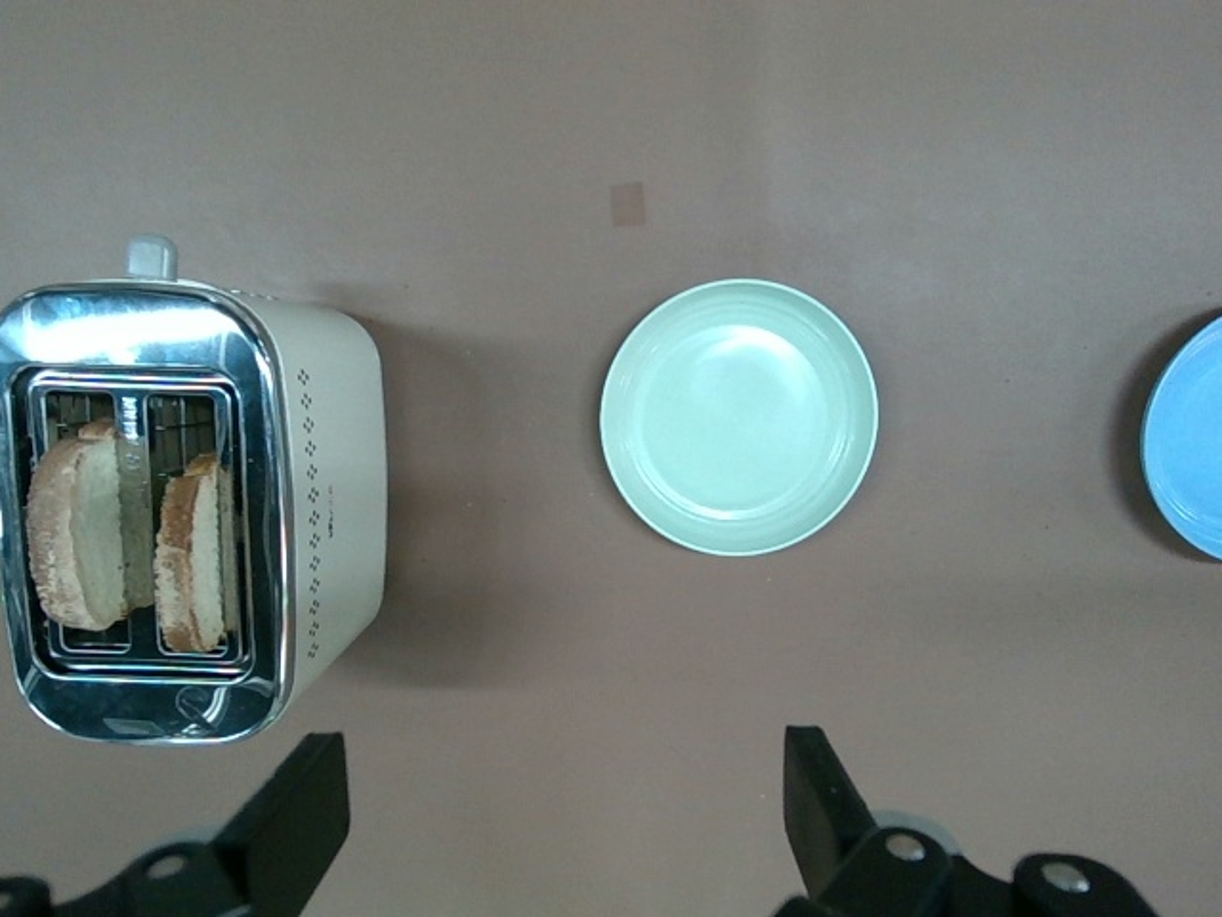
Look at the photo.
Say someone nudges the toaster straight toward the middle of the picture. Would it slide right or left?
right
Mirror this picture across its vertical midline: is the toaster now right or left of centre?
right
